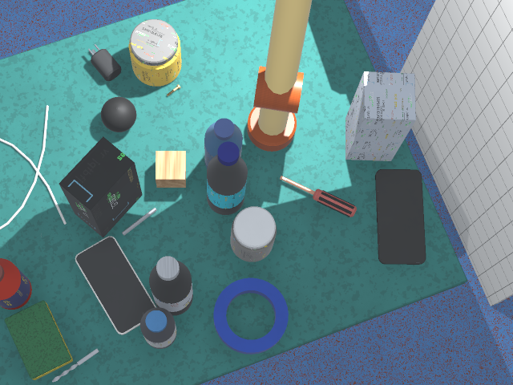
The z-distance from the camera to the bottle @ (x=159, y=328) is 135cm.
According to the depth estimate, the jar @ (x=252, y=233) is 142cm from the camera.
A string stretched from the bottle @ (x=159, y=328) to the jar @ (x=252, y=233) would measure 20cm.
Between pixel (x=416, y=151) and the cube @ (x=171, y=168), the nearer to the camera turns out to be the cube @ (x=171, y=168).
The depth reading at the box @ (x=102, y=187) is 135cm.
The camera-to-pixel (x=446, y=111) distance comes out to 225cm.
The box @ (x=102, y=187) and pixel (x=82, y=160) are 5cm apart.
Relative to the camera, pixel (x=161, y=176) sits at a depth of 149cm.
